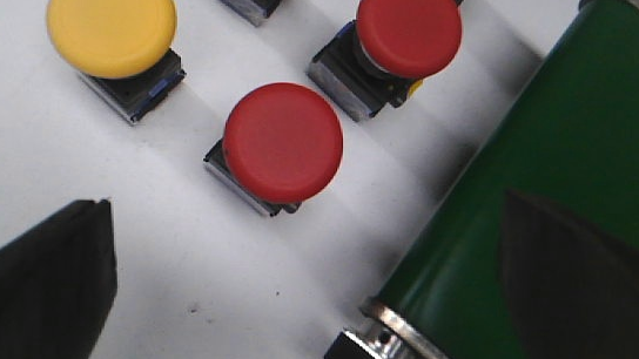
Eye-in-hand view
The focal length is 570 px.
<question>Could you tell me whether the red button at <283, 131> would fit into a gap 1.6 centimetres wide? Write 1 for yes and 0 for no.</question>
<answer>0</answer>
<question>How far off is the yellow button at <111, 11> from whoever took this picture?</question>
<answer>Roughly 17.8 centimetres.</answer>
